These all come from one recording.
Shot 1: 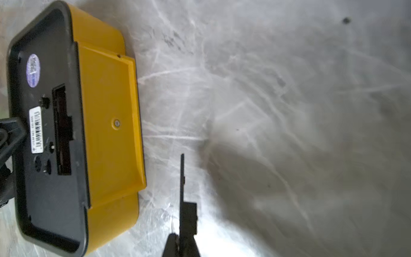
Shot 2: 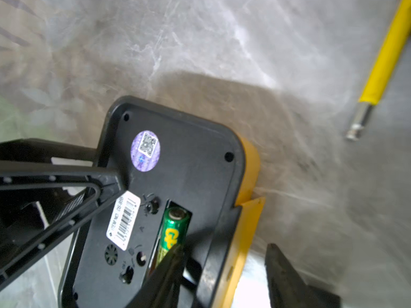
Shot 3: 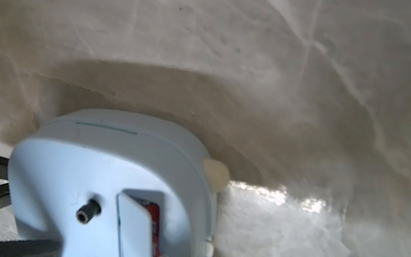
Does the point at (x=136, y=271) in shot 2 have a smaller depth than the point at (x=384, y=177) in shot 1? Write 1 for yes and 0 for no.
0

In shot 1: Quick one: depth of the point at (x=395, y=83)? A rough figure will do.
about 85 mm

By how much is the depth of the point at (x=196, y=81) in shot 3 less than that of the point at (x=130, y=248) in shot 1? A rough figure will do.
29 mm

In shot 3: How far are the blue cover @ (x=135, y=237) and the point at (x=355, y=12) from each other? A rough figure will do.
about 104 mm

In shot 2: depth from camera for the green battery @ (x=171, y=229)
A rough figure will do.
about 96 mm

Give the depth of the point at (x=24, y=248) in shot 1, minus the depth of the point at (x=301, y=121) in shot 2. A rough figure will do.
122 mm

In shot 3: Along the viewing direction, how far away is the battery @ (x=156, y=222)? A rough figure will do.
about 96 mm

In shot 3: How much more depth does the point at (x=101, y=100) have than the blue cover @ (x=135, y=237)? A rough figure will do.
about 31 mm

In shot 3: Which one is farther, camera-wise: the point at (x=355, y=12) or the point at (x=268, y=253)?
the point at (x=268, y=253)

